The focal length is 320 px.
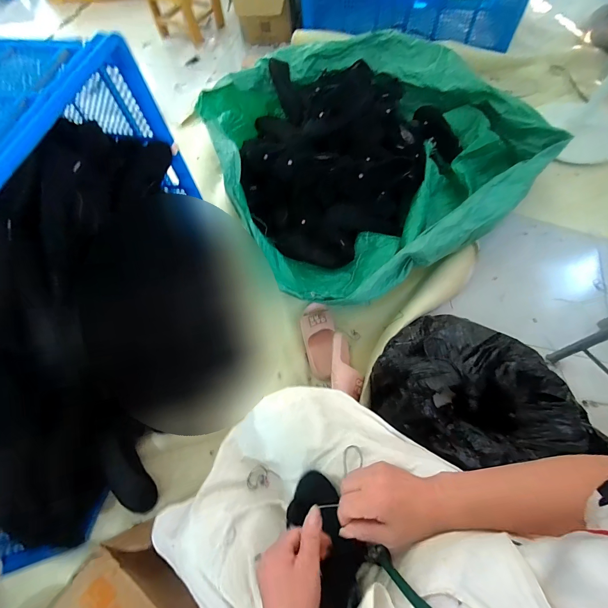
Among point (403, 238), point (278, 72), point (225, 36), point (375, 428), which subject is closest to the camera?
point (375, 428)

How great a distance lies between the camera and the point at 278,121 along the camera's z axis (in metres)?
1.358

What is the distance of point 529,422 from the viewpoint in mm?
748

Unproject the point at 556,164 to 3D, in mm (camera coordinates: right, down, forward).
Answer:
(1070, -591, 1351)

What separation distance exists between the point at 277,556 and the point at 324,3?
82.85 inches

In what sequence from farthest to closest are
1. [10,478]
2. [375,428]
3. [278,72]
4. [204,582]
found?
[278,72]
[10,478]
[375,428]
[204,582]

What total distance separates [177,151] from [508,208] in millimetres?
1098

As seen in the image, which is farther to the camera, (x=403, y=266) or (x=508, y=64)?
(x=508, y=64)

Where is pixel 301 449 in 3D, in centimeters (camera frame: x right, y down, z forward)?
(-0.4, 22.4, 48.8)

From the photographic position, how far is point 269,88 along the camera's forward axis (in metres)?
1.342

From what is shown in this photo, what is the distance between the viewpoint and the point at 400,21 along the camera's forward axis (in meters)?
1.495

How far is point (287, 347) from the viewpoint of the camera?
0.975 m

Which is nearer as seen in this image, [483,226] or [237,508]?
[237,508]

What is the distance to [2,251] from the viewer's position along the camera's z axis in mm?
622

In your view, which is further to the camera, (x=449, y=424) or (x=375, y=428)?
(x=449, y=424)

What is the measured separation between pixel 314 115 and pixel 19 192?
0.790 meters

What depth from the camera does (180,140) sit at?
59.26 inches

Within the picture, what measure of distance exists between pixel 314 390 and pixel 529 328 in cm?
85.2

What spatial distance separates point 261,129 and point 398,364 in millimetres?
1150

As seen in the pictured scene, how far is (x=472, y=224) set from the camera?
39.49 inches

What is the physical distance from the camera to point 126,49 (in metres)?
0.672

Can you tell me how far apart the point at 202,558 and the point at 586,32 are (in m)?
2.708

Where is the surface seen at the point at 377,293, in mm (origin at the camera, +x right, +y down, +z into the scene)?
(209, -30, 903)
